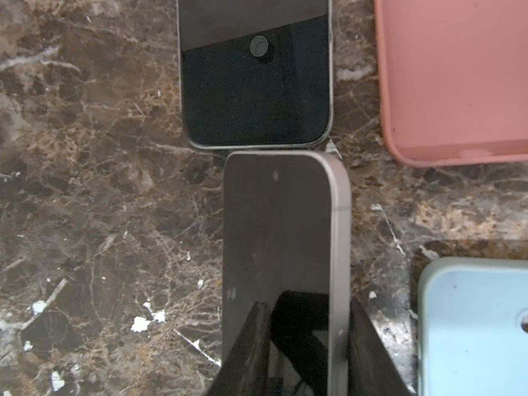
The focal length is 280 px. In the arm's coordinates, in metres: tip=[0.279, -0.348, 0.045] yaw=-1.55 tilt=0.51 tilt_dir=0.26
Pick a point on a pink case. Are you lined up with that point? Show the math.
Pink case: at (481, 46)
Going straight down, the gripper lands at: (305, 318)
Error right in the image ≈ 0.069 m
Error up in the image ≈ 0.095 m
Image right, in the arm's axes = (cos(yaw), sin(yaw)) = (cos(-1.55), sin(-1.55)) = (0.021, -1.000)
Image up, in the arm's axes = (-sin(yaw), cos(yaw)) = (1.000, 0.021)
Move = error right · image right + error up · image up = 0.069 · (0.021, -1.000) + 0.095 · (1.000, 0.021) = (0.096, -0.067) m
Goal = tip + move = (0.279, -0.348) + (0.096, -0.067) = (0.375, -0.415) m
Length of the move = √(0.096² + (-0.067)²) = 0.117 m
Lined up (within 0.02 m)? 0.117 ≥ 0.02, so no
